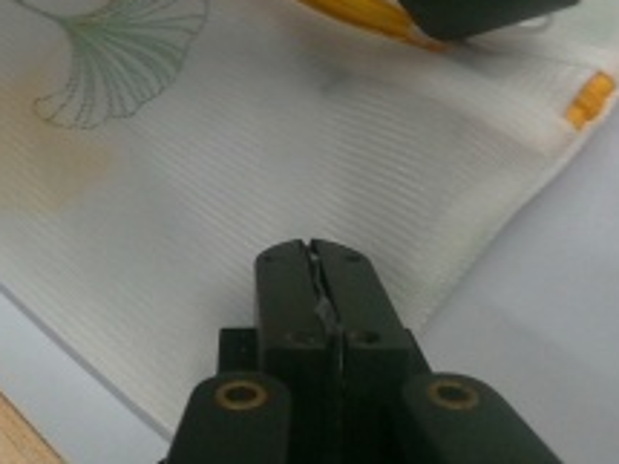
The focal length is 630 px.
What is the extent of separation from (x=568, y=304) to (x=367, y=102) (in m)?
0.053

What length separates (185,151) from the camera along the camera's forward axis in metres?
0.129

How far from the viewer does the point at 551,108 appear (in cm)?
12.1

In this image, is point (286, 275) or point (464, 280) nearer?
point (286, 275)

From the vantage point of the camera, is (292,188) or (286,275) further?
(292,188)

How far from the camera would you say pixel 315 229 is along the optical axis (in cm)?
12.1

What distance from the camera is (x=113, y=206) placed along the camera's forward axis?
127 mm

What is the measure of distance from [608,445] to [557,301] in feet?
0.080

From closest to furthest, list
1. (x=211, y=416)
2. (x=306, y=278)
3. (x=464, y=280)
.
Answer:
(x=211, y=416)
(x=306, y=278)
(x=464, y=280)

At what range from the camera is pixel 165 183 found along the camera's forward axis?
12.7cm

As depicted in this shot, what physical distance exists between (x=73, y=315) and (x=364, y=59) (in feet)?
0.257

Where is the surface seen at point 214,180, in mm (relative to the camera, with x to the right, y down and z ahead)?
(-19, -10, 126)

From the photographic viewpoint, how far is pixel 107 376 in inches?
4.56

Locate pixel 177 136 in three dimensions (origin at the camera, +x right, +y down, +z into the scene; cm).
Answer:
(-2.8, -2.0, 13.1)

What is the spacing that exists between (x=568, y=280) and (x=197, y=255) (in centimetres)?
6.7

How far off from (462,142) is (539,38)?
27 millimetres

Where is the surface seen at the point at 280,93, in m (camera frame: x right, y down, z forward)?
(-0.006, -0.029, 0.132)

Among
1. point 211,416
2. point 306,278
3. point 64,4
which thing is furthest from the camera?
point 64,4

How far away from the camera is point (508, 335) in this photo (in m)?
0.110

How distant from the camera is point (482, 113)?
0.122m

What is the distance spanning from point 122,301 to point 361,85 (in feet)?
0.211

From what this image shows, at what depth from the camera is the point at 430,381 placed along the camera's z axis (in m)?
0.067

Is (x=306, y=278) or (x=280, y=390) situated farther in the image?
(x=306, y=278)
